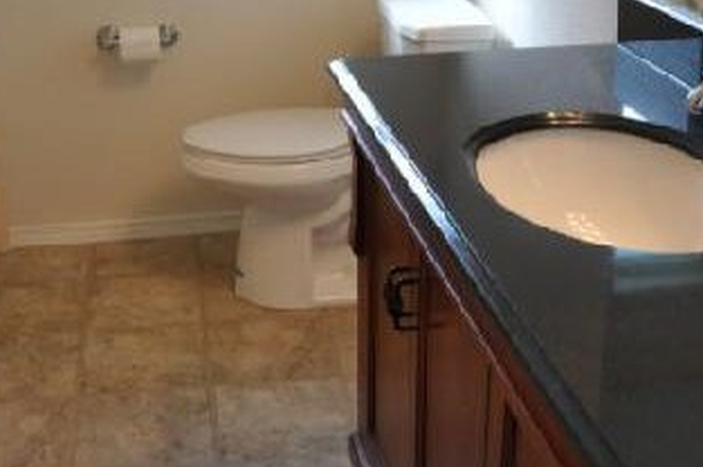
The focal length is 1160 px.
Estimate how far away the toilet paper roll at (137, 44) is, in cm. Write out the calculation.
Edges: (117, 47), (162, 47)
Actual size ≈ 12.3 cm
Size in pixels = 162 − 117 = 45 px
Depth = focal length × actual size ÷ size in pixels = 1160 × 12.3 ÷ 45 = 317.1 cm
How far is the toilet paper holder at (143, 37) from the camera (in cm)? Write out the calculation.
Edges: (95, 38), (180, 37)
Actual size ≈ 23.6 cm
Size in pixels = √((180 − 95)² + (38 − 37)²) = 85 px
Depth = focal length × actual size ÷ size in pixels = 1160 × 23.6 ÷ 85 = 322.1 cm
